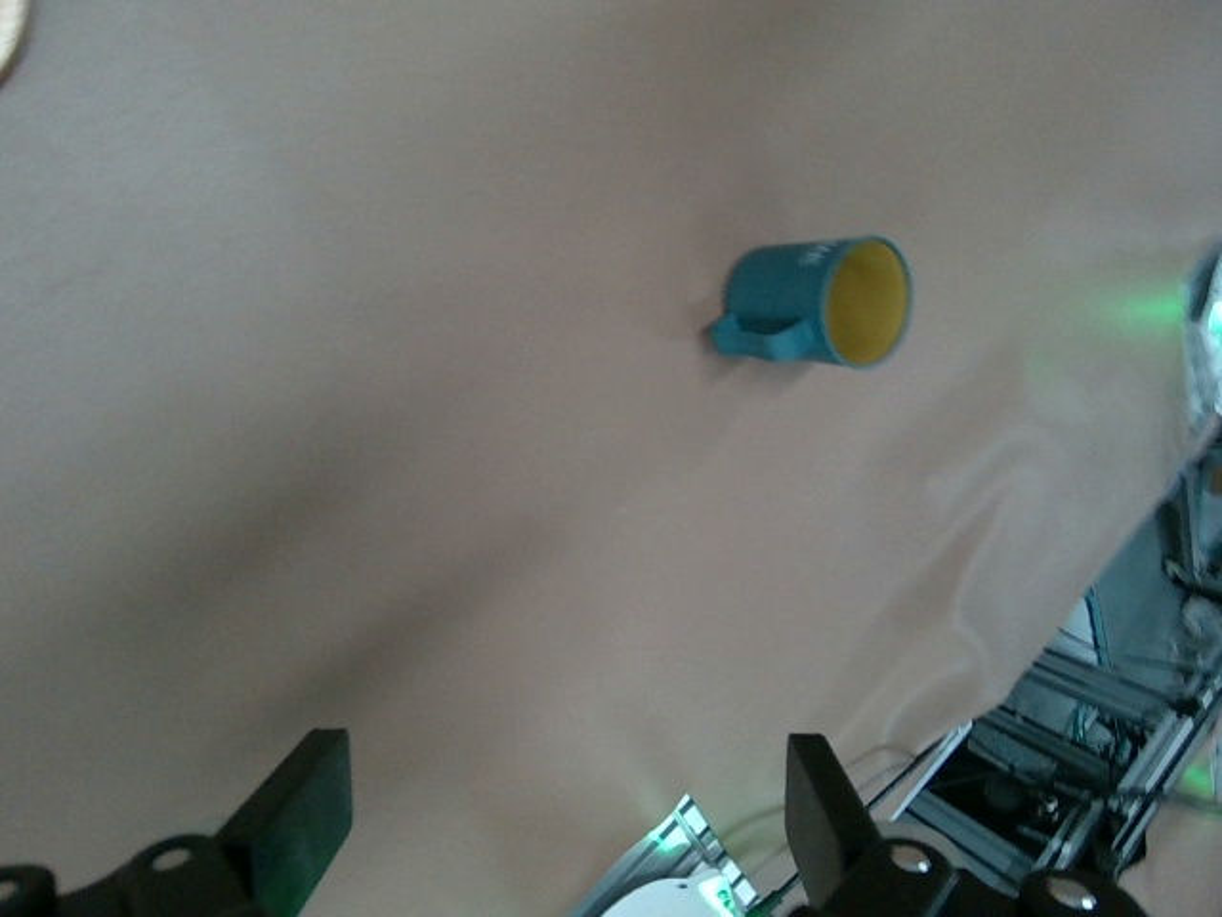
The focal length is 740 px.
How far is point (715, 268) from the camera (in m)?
0.50
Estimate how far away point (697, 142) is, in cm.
47.4
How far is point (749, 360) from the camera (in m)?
0.53
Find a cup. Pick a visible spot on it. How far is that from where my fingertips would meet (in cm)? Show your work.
Where the fingertips would meet: at (570, 746), depth ≈ 16.4 cm
Cup: at (816, 300), depth ≈ 43.2 cm
Ahead = object depth − fingertip depth = 43.2 − 16.4 = 26.8 cm
Right of the fingertips ≈ 12.7 cm
Down from the fingertips ≈ -15.9 cm
Total distance = √(ahead² + right² + down²) = √(26.8² + 12.7² + (-15.9)²) = 33.7 cm
